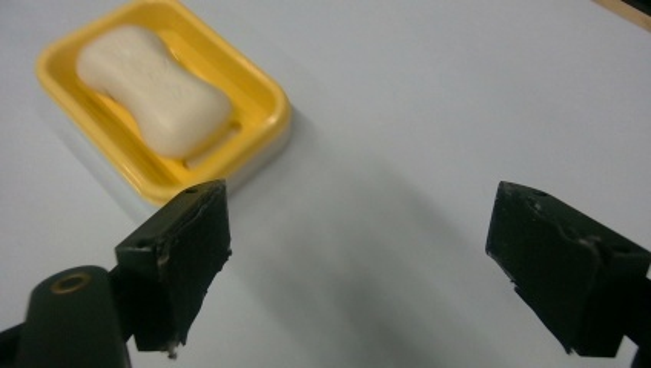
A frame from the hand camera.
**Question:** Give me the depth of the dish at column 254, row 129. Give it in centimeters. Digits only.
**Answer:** 17.8

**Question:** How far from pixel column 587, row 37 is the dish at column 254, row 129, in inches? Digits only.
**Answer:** 11.9

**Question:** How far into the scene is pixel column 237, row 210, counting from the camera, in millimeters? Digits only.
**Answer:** 197

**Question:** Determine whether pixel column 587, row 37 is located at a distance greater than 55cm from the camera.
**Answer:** No

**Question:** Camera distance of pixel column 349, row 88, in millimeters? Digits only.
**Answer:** 241

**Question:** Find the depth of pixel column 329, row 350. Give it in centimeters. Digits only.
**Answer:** 17.2

